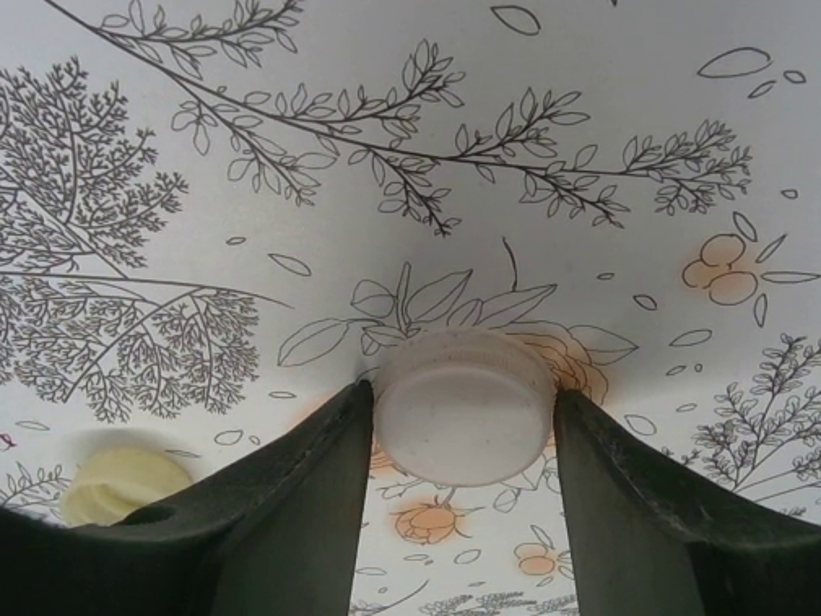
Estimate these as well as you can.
**Reading this photo left to right like a line of text, which comes first, the white cap at (x=467, y=420) or the pale yellow cap at (x=117, y=485)?
a) the white cap
b) the pale yellow cap**
b

**If the white cap at (x=467, y=420) got shoved away from the pale yellow cap at (x=117, y=485), would it move to the right from the camera's view?
a) no
b) yes**
b

